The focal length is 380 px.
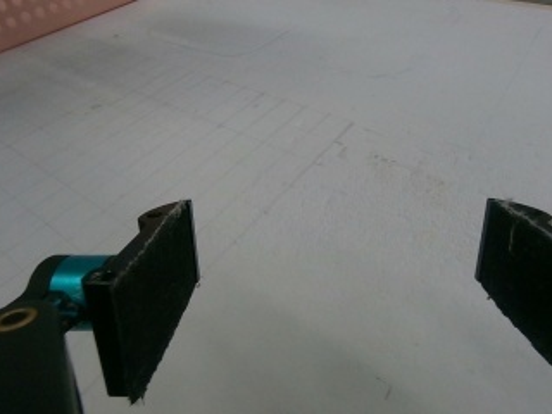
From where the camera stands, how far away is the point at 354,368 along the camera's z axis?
0.140 meters

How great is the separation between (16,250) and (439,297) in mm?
209

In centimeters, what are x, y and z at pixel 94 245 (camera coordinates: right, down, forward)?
(-9.3, 2.0, 19.7)

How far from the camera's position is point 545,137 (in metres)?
0.218

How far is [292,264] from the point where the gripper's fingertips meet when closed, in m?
0.067

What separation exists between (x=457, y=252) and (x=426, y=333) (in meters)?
0.045

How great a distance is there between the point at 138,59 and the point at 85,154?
0.140 m

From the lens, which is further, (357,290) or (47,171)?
(47,171)

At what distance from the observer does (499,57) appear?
29.0cm

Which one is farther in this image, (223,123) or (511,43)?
(511,43)

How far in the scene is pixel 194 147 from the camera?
247mm

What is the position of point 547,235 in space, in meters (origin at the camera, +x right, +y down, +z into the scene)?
(0.054, 0.006, 0.072)

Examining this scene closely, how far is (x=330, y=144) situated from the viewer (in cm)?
23.5

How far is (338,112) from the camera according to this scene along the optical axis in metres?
0.258

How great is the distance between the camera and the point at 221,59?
0.335 metres

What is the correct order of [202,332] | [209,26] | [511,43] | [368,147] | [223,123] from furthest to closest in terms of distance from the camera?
[209,26] → [511,43] → [223,123] → [368,147] → [202,332]

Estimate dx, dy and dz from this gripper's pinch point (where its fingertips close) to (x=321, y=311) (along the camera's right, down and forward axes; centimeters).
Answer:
(0.4, 3.8, 4.6)

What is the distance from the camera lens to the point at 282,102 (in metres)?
0.275

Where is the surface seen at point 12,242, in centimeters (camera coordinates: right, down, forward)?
(-13.9, 1.9, 20.6)

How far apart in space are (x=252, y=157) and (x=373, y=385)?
0.147 metres

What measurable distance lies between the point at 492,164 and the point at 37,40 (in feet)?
1.496

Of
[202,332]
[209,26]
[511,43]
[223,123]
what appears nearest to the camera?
[202,332]

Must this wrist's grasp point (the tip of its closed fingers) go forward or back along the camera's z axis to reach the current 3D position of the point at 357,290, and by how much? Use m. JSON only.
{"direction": "forward", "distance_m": 0.050}

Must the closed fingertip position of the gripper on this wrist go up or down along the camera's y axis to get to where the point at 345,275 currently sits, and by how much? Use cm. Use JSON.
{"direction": "down", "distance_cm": 2.4}

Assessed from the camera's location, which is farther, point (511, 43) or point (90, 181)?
point (511, 43)

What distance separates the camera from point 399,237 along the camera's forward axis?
0.179 meters

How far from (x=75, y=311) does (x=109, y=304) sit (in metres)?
0.013
